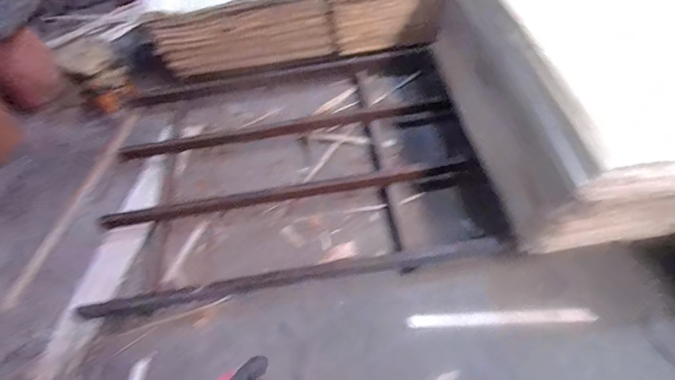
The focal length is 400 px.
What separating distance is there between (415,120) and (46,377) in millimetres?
1741

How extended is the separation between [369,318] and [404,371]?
7.88 inches

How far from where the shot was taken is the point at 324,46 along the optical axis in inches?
83.39

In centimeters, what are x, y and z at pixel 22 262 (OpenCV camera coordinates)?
(-122.2, 28.2, 156.0)

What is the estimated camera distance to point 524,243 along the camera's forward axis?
137.7cm

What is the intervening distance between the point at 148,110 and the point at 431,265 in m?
1.505

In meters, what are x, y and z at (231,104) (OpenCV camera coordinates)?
(-0.544, -0.441, 2.066)

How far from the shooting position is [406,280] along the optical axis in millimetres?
1435

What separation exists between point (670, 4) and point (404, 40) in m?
1.134

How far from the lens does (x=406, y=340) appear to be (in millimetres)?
1323

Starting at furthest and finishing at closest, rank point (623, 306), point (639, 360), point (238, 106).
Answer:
point (238, 106), point (623, 306), point (639, 360)

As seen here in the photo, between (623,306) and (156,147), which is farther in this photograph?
(156,147)

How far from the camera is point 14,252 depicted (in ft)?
5.224

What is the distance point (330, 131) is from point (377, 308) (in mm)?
897

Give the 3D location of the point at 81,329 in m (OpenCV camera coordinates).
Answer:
(-0.867, 0.472, 1.359)

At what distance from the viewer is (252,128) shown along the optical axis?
1.899 m

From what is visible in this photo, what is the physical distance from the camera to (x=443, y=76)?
6.484ft

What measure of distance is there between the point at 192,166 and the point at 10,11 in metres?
0.946

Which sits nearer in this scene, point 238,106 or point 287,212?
point 287,212

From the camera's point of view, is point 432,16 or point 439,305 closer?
point 439,305

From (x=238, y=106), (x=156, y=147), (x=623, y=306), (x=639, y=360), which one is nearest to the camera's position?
(x=639, y=360)

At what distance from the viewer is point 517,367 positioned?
126.2 cm

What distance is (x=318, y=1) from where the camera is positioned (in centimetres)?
193.1
